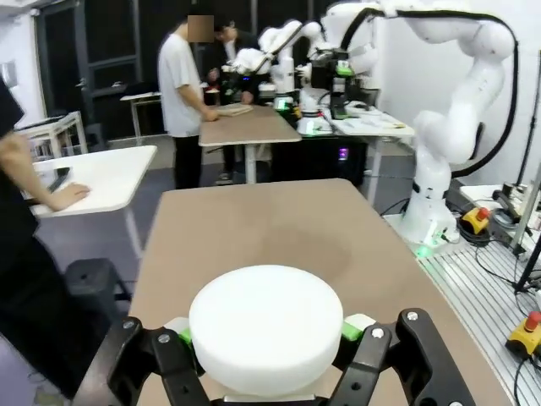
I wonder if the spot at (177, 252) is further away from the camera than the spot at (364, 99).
nope
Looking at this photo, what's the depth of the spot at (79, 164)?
The spot at (79, 164) sits about 118.3 cm away.
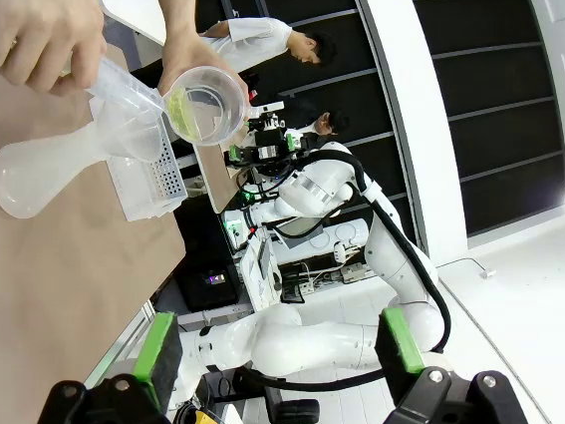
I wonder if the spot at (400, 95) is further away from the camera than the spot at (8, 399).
yep
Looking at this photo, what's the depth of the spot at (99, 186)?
The spot at (99, 186) sits about 62.0 cm away.
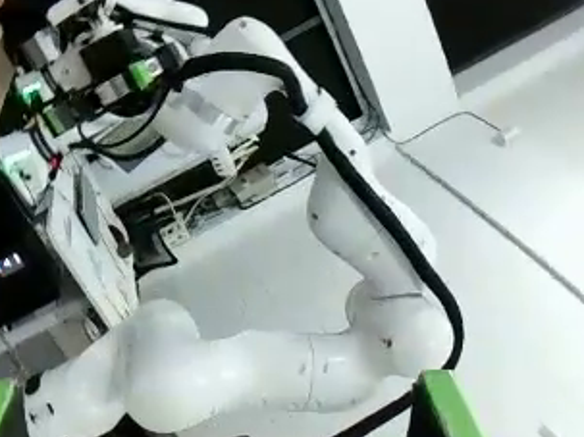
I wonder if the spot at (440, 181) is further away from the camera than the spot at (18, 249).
yep
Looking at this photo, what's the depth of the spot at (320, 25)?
The spot at (320, 25) sits about 513.8 cm away.
